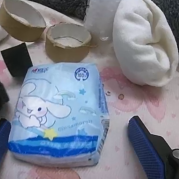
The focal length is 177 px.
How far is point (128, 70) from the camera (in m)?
0.126
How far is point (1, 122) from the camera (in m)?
0.105
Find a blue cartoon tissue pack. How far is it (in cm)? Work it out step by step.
Position in the image: (61, 115)
Endpoints: (14, 113), (109, 115)
Span in the image = sqrt((109 - 14)^2 + (115 - 113)^2) = 95 px
True span ≈ 6.2 cm
Distance = focal length * true span / span in the image = 177 * 6.2 / 95 = 11.6 cm
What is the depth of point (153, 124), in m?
0.113
